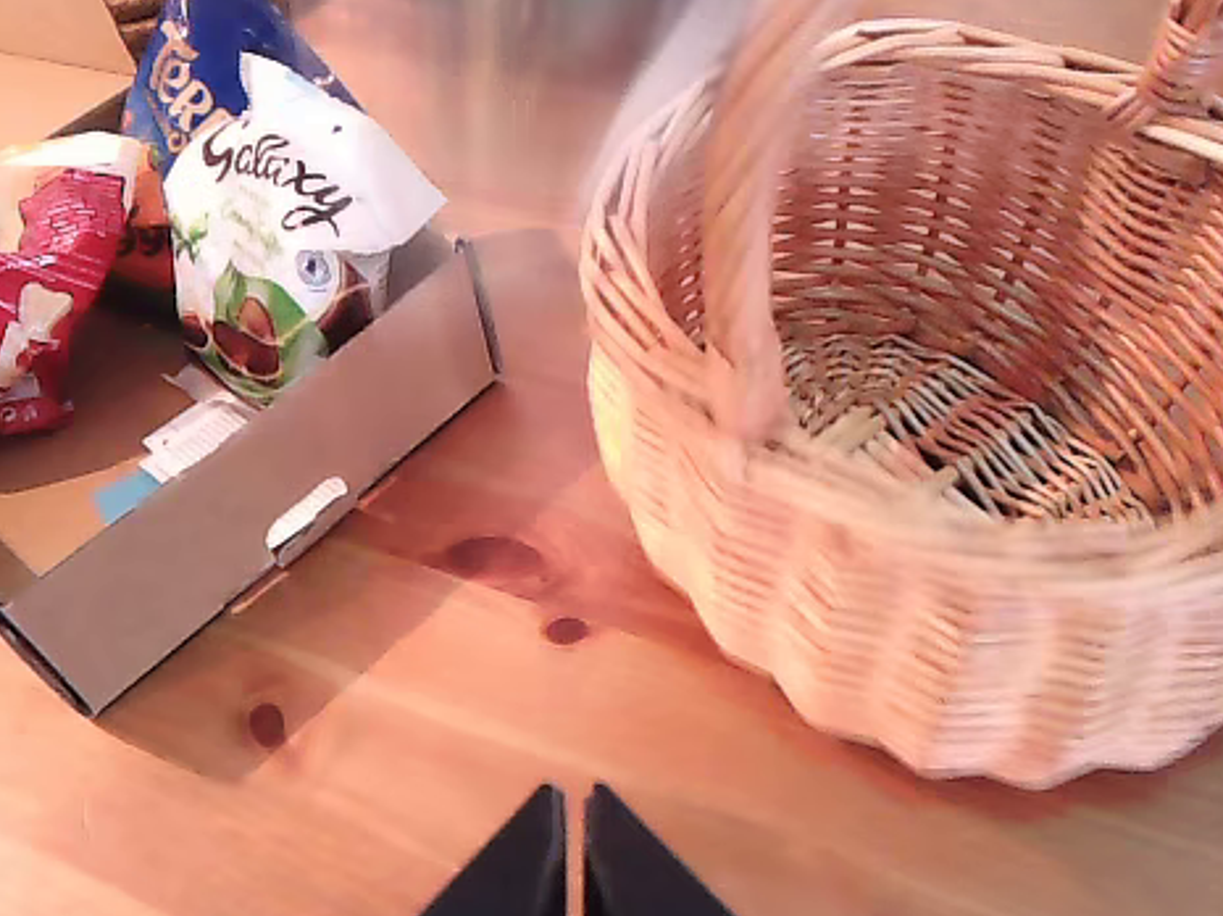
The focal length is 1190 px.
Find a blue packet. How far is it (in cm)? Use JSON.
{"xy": [216, 19], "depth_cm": 45.3}
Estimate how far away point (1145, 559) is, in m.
0.243
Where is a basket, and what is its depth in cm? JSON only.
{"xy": [984, 335], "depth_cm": 41.7}
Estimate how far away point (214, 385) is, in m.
0.480
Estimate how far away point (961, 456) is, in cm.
40.2
